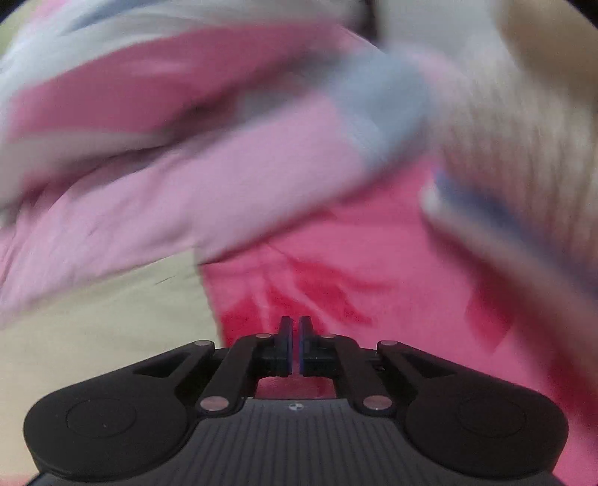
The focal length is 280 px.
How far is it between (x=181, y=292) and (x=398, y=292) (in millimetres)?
152

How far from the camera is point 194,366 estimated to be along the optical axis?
7.3 centimetres

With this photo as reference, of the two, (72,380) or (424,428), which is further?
(72,380)

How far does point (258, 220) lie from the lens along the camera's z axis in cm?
21.1

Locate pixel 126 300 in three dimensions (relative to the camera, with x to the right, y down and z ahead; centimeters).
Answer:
(-13.2, 3.4, 18.7)

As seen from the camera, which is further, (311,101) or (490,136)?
(311,101)

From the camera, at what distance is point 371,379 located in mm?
68

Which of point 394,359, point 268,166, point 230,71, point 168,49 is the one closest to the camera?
point 394,359

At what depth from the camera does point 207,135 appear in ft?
0.760

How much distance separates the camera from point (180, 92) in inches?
6.96

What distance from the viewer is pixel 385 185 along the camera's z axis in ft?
0.772

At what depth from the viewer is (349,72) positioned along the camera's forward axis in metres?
0.245

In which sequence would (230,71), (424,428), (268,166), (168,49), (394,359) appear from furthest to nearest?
(268,166) → (230,71) → (168,49) → (394,359) → (424,428)

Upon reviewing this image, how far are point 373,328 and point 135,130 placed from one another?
0.786 ft

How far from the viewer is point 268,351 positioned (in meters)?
0.093

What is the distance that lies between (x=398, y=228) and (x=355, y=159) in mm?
69

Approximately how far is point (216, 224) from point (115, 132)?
12.4 cm

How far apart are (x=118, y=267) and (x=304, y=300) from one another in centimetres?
16.0

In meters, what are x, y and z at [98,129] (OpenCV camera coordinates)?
(-0.167, -0.108, 0.174)

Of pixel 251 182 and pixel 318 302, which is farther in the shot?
pixel 251 182

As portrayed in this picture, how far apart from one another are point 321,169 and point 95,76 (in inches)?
7.99

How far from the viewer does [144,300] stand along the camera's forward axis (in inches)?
7.27

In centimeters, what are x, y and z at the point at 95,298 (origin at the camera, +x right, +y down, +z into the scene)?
(-17.2, 3.6, 19.3)
